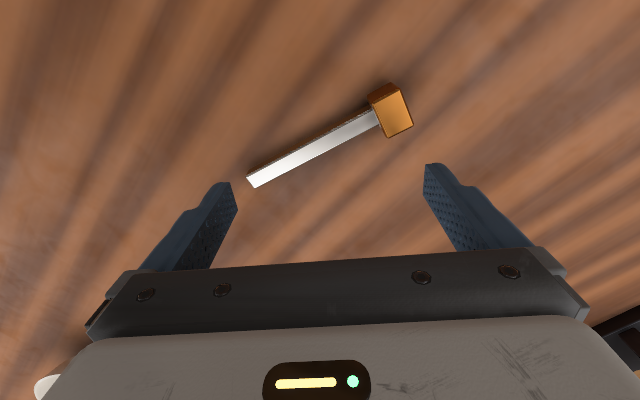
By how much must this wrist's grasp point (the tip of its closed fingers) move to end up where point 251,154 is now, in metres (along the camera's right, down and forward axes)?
(-0.059, -0.030, 0.063)

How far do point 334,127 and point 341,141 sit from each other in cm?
1.1

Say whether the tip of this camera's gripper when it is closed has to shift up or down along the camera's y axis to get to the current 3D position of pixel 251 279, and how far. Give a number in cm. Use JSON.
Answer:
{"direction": "down", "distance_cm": 2.8}

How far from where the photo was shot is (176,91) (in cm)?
20.4

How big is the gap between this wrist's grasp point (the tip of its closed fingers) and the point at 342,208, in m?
0.090

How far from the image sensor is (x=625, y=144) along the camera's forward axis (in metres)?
0.217

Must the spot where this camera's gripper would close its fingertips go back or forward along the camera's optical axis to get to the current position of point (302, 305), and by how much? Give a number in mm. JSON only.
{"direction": "back", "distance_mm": 98}

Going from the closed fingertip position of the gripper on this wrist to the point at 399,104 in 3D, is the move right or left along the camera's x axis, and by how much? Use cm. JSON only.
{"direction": "right", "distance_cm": 4.7}

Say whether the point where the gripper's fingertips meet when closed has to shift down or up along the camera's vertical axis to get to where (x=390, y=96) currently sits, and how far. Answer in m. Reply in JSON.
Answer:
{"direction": "up", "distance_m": 0.058}

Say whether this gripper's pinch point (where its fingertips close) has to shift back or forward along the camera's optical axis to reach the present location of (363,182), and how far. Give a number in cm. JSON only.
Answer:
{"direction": "forward", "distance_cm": 7.4}

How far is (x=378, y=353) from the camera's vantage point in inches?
2.09

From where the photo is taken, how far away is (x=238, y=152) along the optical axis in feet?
0.743

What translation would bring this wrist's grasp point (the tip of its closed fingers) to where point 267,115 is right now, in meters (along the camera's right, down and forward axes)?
(-0.043, -0.057, 0.047)

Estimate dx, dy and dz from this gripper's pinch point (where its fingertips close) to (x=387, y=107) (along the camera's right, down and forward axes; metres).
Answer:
(0.039, -0.052, 0.016)

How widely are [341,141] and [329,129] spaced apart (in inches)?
0.49

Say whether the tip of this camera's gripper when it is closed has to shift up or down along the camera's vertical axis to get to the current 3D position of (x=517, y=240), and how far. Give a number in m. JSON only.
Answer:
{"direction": "down", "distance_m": 0.021}

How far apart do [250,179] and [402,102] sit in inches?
4.93

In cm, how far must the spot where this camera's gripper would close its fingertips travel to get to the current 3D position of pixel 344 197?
8.4

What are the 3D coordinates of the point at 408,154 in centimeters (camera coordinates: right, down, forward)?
(7.1, -3.6, 22.5)

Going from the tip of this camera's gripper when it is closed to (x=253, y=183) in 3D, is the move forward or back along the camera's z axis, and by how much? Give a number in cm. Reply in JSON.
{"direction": "forward", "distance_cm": 6.1}
